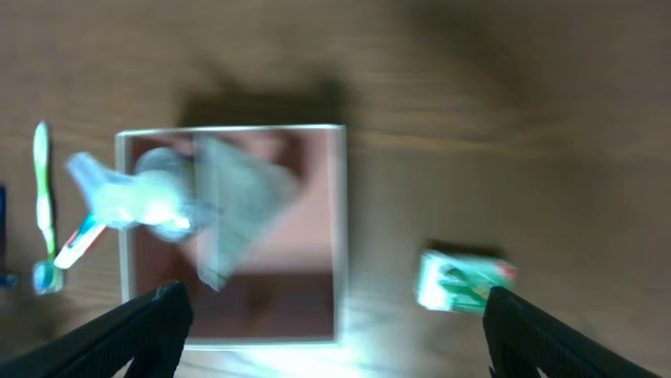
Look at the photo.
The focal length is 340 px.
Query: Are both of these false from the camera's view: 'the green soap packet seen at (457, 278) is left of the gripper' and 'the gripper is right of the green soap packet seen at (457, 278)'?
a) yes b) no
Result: a)
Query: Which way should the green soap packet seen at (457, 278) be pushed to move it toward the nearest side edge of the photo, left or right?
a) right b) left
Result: a)
